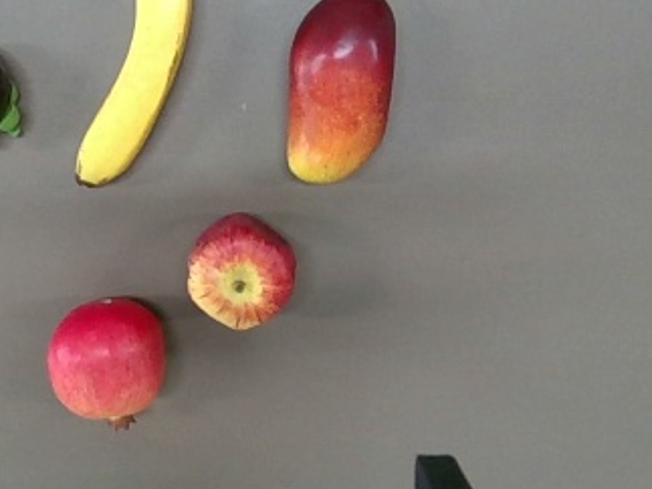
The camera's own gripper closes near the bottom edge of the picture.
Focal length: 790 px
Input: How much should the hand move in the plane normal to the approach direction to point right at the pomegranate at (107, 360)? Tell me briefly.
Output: The gripper should go 0.07m left and 0.08m down.
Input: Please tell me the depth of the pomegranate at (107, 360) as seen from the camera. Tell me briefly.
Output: Looks like 0.48m.
